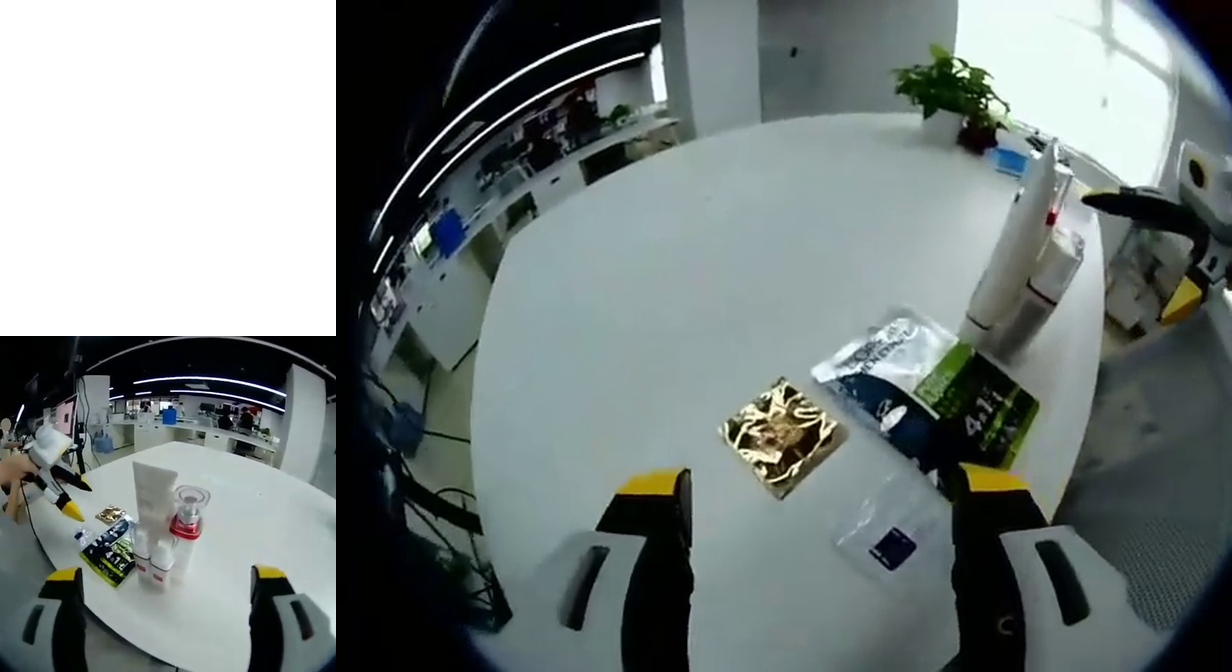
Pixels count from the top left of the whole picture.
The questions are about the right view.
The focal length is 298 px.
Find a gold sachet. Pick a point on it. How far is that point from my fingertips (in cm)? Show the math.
Where the fingertips would meet: pixel (807, 459), depth ≈ 12.4 cm
Gold sachet: pixel (781, 436), depth ≈ 19.0 cm
Ahead = object depth − fingertip depth = 19.0 − 12.4 = 6.6 cm
Right of the fingertips ≈ -1.8 cm
Down from the fingertips ≈ 1.0 cm
Distance = √(ahead² + right² + down²) = √(6.6² + (-1.8)² + 1.0²) = 6.9 cm
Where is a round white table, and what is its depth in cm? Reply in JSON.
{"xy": [687, 266], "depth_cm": 30.4}
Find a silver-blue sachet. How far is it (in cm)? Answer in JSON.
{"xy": [874, 367], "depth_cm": 22.1}
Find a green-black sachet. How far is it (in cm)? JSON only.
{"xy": [966, 415], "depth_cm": 19.3}
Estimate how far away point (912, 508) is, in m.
0.16
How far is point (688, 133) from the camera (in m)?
1.91
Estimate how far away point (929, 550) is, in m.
0.14
